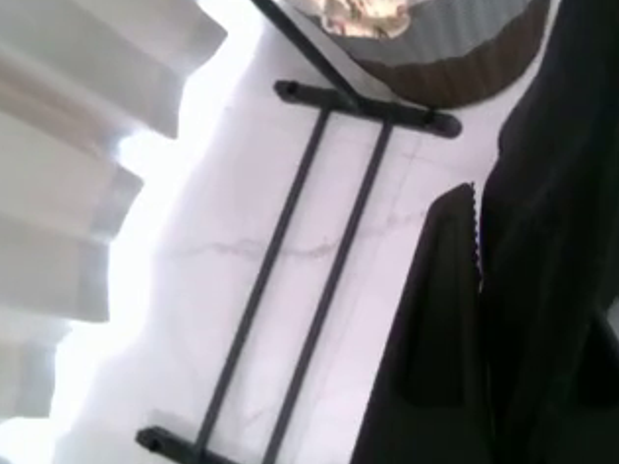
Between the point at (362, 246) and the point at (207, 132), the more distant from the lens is the point at (207, 132).
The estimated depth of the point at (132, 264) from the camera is 138.2 centimetres.
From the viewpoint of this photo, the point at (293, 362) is 119.6 centimetres away.
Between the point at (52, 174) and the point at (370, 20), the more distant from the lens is the point at (52, 174).
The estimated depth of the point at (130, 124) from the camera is 129.5 centimetres.
